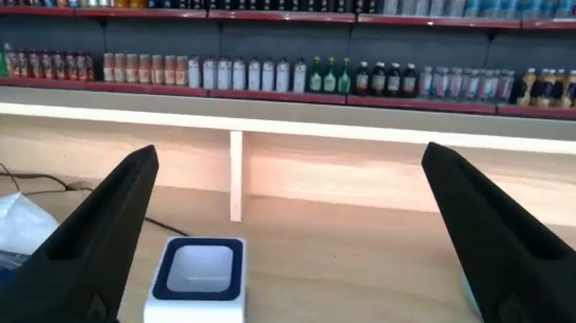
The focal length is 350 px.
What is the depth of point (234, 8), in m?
1.969
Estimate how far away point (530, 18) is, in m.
1.680
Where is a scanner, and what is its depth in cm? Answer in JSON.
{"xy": [198, 296], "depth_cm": 27.8}
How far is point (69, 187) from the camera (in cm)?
66.1
